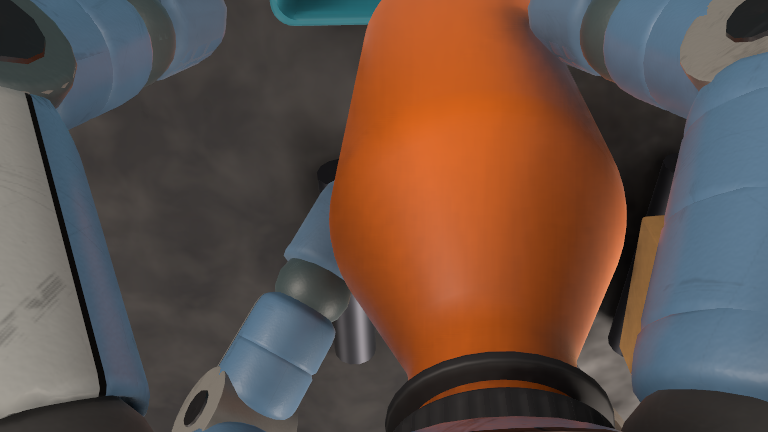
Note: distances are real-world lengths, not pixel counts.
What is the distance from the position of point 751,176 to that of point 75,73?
8.1cm

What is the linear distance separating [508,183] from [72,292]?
0.194 ft

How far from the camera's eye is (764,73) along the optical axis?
0.065 metres

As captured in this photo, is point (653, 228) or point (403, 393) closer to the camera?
point (403, 393)

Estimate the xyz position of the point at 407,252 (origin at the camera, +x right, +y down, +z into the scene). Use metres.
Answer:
(0.004, 0.005, 0.089)

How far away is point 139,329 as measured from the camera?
465 mm

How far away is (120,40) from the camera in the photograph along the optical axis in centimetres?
9.1

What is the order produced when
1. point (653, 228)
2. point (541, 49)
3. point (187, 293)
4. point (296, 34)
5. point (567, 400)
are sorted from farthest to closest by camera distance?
1. point (187, 293)
2. point (653, 228)
3. point (296, 34)
4. point (541, 49)
5. point (567, 400)

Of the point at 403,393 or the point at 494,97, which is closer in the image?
the point at 403,393

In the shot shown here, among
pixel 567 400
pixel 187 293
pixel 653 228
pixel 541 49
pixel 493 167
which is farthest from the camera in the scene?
pixel 187 293

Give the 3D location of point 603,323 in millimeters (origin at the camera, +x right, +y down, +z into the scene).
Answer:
(173, 85, 464)

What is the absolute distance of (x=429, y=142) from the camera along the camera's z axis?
0.306 ft

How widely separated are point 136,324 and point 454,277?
0.436 metres

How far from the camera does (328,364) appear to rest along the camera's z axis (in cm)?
49.2

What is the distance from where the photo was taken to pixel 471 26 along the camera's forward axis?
0.123m

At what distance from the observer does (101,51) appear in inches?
3.41

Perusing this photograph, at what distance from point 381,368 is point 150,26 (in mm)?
427

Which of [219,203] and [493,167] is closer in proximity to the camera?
[493,167]

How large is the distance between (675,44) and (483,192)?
3.4 centimetres

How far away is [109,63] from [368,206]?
0.045 metres

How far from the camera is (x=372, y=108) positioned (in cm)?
11.1

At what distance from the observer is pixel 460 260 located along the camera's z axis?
0.084 meters

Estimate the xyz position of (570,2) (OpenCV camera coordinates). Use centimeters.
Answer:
(3.5, -4.0, 11.2)
